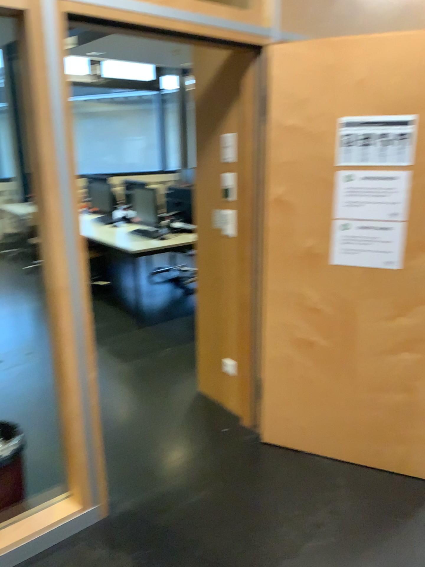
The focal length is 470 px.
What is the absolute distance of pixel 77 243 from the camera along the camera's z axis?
1.81 meters

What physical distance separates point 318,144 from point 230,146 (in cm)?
52

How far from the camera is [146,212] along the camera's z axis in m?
4.52

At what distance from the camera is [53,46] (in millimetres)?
1585

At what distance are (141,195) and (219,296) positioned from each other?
2.11 m

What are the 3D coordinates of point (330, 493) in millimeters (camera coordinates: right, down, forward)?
(556, 1018, 2217)

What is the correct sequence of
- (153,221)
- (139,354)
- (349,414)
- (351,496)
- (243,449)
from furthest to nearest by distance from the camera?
(153,221)
(139,354)
(243,449)
(349,414)
(351,496)

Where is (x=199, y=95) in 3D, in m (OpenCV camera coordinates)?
(-0.07, -1.00, 2.58)

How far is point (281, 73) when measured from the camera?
207 centimetres

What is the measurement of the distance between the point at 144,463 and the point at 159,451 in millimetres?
115

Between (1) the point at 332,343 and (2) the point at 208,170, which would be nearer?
(1) the point at 332,343

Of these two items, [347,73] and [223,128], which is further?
[223,128]

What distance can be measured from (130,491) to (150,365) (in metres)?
1.35

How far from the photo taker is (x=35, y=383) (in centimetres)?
319

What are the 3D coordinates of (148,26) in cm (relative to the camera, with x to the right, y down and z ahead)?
(-25, -97, 183)

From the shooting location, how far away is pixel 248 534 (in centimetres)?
200

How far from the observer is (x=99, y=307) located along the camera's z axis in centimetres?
480

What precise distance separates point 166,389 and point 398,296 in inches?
66.6

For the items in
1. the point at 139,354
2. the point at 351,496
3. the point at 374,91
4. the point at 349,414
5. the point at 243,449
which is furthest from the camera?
the point at 139,354

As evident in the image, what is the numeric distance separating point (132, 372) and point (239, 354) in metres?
1.08

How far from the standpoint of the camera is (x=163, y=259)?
15.1 feet

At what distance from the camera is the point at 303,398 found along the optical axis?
2.44 m

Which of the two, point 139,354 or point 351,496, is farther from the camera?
point 139,354
